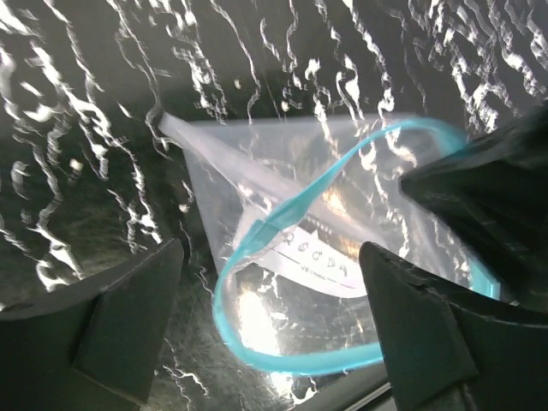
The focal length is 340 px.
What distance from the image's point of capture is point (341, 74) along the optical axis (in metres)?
0.34

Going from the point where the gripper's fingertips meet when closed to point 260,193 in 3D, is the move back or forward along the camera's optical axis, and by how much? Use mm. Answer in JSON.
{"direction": "forward", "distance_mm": 153}

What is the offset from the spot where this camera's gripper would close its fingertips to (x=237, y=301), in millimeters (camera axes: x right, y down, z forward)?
(-30, 61, 137)

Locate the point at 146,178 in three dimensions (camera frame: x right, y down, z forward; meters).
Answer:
(-0.107, -0.025, 0.277)

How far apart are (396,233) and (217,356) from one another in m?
0.21

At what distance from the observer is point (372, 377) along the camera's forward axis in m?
0.32

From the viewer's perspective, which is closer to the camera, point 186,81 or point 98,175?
point 98,175

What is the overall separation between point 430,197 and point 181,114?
0.722 feet

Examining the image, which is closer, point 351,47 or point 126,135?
point 126,135

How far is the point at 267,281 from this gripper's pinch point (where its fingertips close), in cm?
15.3

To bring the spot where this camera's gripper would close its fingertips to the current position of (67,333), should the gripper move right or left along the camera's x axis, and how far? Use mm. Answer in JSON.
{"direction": "left", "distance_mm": 41}

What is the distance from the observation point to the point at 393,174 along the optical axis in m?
0.35

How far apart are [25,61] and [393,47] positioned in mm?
353

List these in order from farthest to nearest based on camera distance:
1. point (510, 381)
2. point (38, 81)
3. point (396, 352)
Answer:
point (38, 81) > point (396, 352) > point (510, 381)

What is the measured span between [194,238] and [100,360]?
20.2cm

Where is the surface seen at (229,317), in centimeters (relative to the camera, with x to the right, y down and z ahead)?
(-3.8, 9.2, 28.2)

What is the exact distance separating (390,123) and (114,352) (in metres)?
0.34

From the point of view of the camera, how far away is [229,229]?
292mm

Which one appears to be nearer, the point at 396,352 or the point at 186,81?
the point at 396,352

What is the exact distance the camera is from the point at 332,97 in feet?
1.11

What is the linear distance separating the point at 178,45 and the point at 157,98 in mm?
54

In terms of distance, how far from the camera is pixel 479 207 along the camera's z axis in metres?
0.13

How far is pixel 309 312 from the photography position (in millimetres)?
303

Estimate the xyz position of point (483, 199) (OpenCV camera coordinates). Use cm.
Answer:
(8.2, -0.4, 13.0)

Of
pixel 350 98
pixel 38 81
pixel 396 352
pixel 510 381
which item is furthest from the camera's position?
pixel 350 98

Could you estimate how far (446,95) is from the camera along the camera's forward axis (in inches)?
15.05

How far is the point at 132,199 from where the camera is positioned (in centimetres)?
27.2
